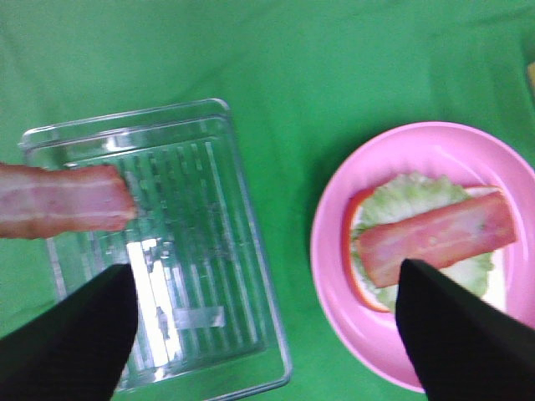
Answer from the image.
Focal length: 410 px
Is the plate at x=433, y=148 sitting left or right of the fingertips?
A) right B) left
Answer: A
How far should the end effector advance along its axis to be level with the plate?
A) 13.9 cm B) 22.7 cm C) 36.9 cm D) 60.0 cm
Answer: B
left or right of the gripper, the bacon at x=45, y=204?
A) right B) left
Answer: B
Depth to the bacon at x=45, y=204, please.
A) 81.2 cm B) 143.4 cm C) 46.0 cm D) 26.0 cm
Answer: D
